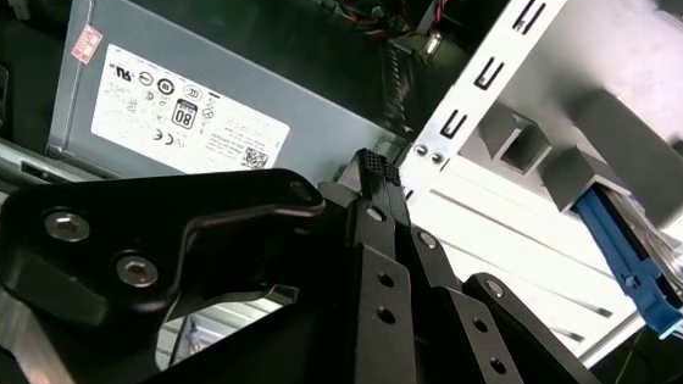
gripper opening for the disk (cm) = 2
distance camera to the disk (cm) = 28
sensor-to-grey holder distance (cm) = 28
